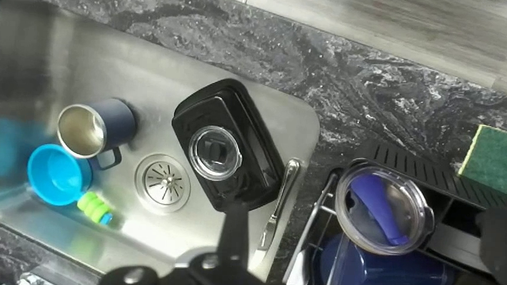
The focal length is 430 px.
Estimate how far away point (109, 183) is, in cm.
84.1
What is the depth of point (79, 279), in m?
0.726
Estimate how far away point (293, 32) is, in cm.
53.5
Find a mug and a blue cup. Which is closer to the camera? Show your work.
Mug: at (98, 123), depth: about 71.2 cm
Blue cup: at (59, 173), depth: about 84.4 cm
Comparison: 71.2 < 84.4
Closer to the camera: mug
